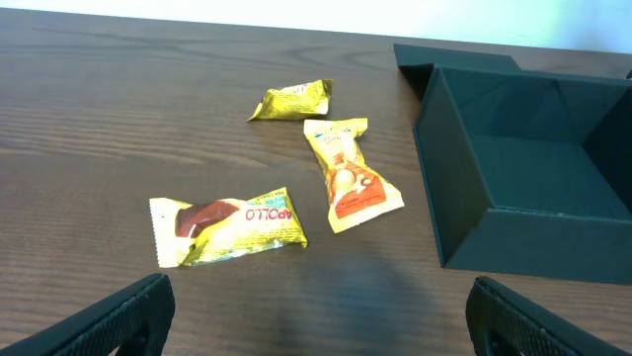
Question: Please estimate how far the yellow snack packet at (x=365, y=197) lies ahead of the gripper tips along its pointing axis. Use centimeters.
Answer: 16.9cm.

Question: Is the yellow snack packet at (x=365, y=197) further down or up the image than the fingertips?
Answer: Up.

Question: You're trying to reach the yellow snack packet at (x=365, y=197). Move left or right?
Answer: Right.

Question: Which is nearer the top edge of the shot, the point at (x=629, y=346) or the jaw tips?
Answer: The jaw tips.

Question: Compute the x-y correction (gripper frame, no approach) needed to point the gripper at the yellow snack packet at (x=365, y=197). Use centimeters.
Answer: Right 4.1cm / down 6.3cm.

